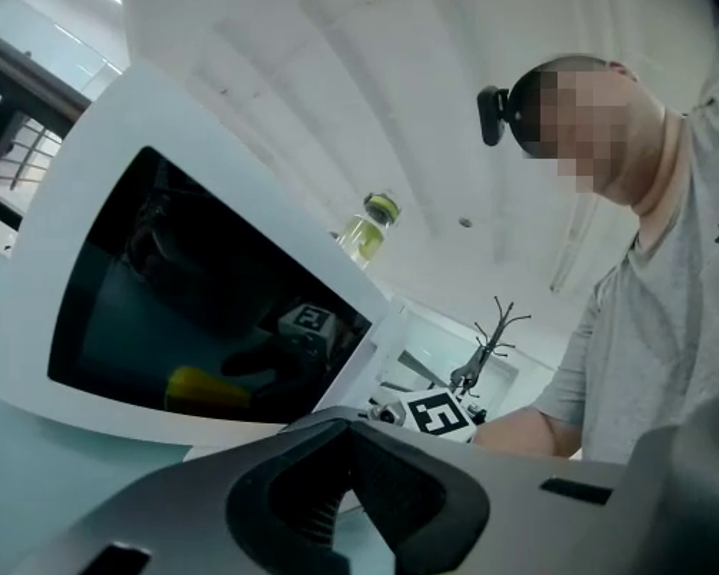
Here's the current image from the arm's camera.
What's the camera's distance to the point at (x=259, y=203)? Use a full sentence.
In this image, the depth of the point at (x=259, y=203) is roughly 0.14 m.
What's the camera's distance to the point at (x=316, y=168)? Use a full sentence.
In this image, the depth of the point at (x=316, y=168) is roughly 4.54 m.
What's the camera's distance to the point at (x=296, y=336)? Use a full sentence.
In this image, the depth of the point at (x=296, y=336) is roughly 0.20 m.
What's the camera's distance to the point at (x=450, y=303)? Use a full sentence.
In this image, the depth of the point at (x=450, y=303) is roughly 4.14 m.
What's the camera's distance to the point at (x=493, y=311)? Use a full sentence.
In this image, the depth of the point at (x=493, y=311) is roughly 3.66 m.
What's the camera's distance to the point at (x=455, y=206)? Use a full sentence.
In this image, the depth of the point at (x=455, y=206) is roughly 3.62 m.
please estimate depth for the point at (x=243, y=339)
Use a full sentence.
The distance from the camera to the point at (x=243, y=339) is 0.16 m.
